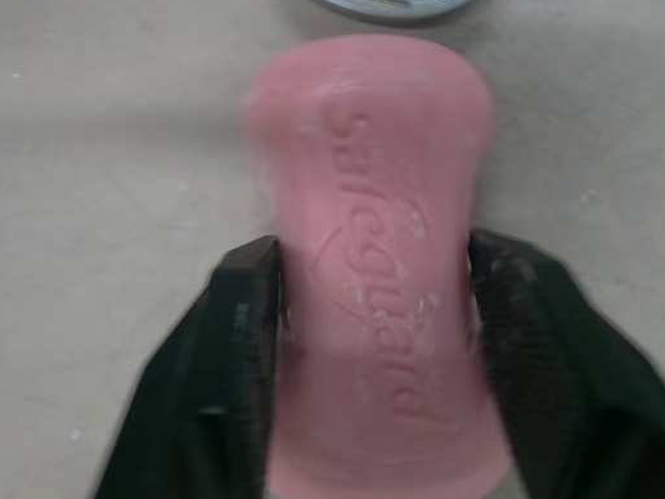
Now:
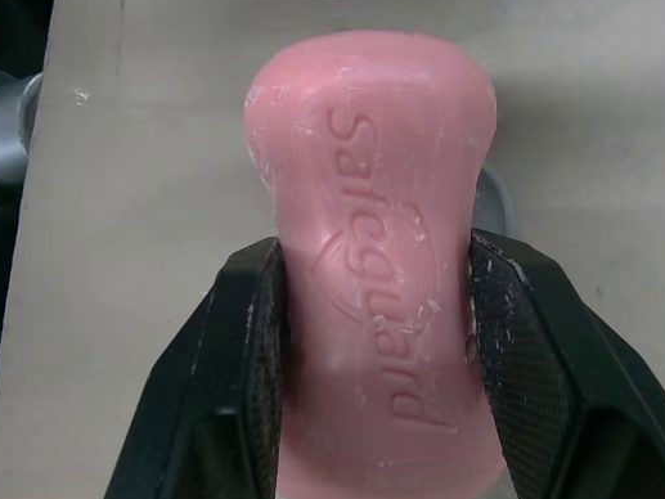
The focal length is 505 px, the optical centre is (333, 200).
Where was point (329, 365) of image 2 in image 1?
moved
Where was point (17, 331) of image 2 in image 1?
out of view
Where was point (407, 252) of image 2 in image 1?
moved
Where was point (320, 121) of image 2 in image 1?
moved
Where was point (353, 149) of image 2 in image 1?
moved
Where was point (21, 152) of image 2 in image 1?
out of view
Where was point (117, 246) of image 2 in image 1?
out of view
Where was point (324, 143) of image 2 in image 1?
moved
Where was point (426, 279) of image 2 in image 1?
moved
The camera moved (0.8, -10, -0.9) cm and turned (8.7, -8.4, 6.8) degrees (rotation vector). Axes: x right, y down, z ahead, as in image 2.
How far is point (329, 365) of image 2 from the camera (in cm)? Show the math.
In image 1: it moved, so can't triangulate
Estimated depth ≈ 8.2 cm
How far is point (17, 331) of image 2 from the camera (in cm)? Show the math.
In image 1: out of view, so can't triangulate
Estimated depth ≈ 14.7 cm
